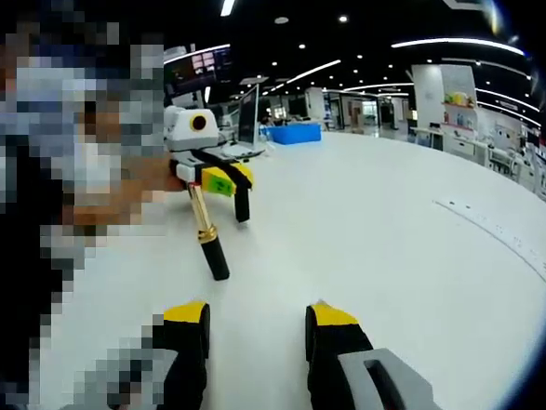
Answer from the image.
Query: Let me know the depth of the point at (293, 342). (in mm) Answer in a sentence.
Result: From where the picture was taken, the point at (293, 342) is about 103 millimetres away.
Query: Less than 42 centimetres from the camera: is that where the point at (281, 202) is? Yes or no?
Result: yes
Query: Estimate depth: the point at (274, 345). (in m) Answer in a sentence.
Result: In camera coordinates, the point at (274, 345) has a depth of 0.102 metres.
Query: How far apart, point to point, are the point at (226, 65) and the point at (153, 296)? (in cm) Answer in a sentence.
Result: As the crow flies, the point at (226, 65) to the point at (153, 296) is 169.3 centimetres.
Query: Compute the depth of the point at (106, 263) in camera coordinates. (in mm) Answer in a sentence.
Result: In this image, the depth of the point at (106, 263) is roughly 186 millimetres.
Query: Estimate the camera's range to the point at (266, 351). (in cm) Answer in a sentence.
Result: In this image, the depth of the point at (266, 351) is roughly 9.8 centimetres.
